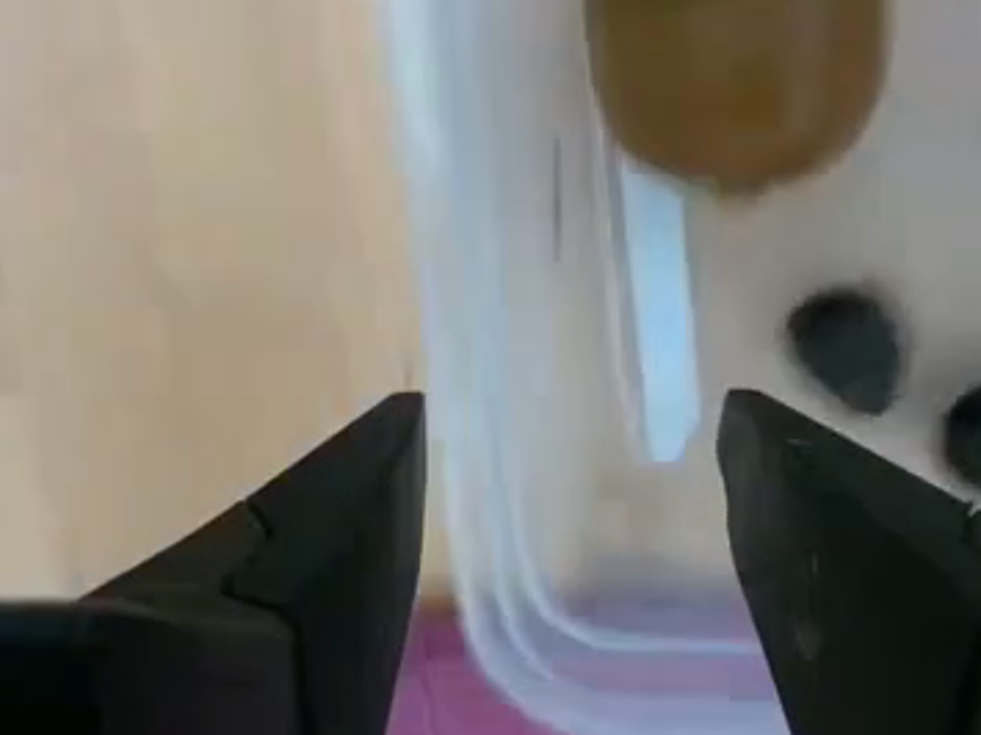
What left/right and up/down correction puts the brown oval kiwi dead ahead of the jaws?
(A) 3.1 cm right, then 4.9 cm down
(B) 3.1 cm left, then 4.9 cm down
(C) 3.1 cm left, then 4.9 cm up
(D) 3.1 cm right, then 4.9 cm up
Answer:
(D)
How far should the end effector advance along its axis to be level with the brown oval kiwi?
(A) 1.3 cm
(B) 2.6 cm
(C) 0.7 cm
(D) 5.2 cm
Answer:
(D)
